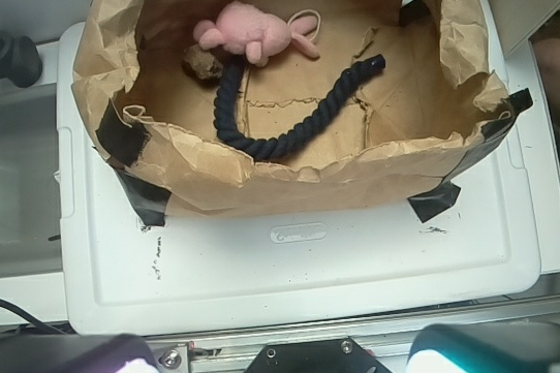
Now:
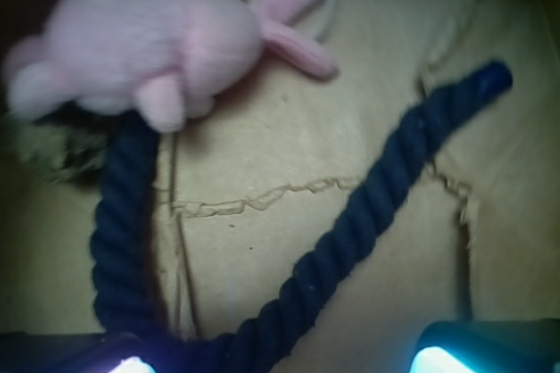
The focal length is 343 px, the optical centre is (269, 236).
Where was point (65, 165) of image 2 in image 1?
[210, 70]
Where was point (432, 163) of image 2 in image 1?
[354, 95]
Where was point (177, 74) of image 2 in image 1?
[260, 42]
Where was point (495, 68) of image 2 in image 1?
[379, 57]
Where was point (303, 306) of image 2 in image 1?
[296, 138]
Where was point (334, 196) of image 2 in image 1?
[313, 105]
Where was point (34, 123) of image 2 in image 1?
[204, 51]
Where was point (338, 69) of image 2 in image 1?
[320, 56]
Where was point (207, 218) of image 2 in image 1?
[258, 107]
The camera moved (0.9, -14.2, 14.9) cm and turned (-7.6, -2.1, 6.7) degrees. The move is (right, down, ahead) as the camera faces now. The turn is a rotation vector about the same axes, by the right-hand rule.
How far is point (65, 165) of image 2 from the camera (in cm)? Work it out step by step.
Same point in image 1: (210, 70)
Lens distortion: too large to triangulate
Depth by eye ≈ 10.6 cm
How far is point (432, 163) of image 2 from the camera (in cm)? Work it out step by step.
Same point in image 1: (354, 95)
Lens distortion: small
Without the rotation = (354, 95) rotated by (7.6, 2.1, -6.7) degrees = (353, 26)
Disparity in y = 26 − 163 = -137 px
Pixels from centre = 26 − 236 = -210 px
Depth = (focal length × move down − pixels from centre × move ahead) ÷ disparity = (343 × (-14.2) − (-210) × 14.9) ÷ (-137) = (-4870.6 − (-3129)) ÷ (-137) = -1741.6 ÷ (-137) = 12.7 cm
